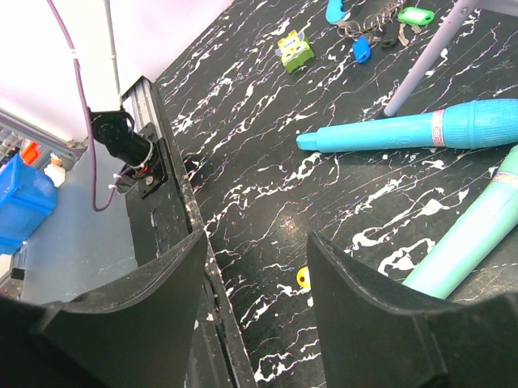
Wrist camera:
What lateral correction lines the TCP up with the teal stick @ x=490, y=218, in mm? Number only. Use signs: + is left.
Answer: -186
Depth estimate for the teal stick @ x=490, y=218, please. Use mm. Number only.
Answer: 251
